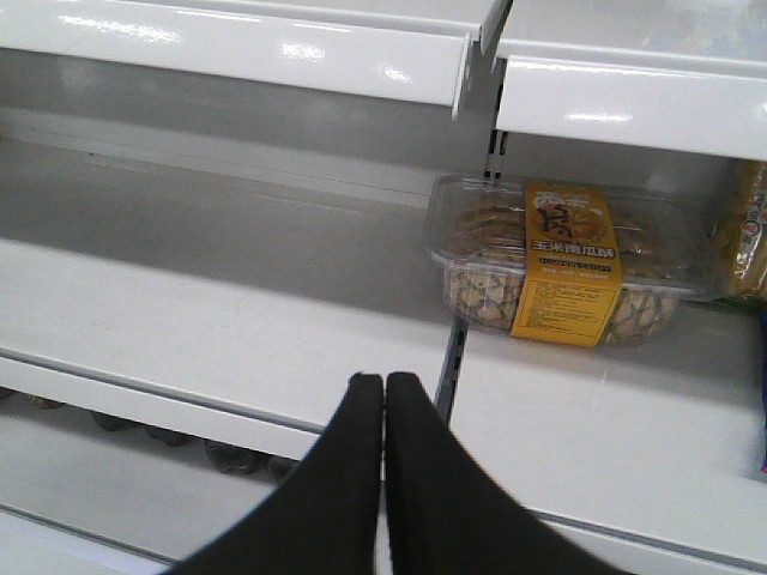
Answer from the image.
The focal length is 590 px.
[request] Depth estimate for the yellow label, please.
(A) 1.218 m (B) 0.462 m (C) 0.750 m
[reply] (B)
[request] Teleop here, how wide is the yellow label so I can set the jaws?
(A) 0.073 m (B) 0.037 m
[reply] (A)
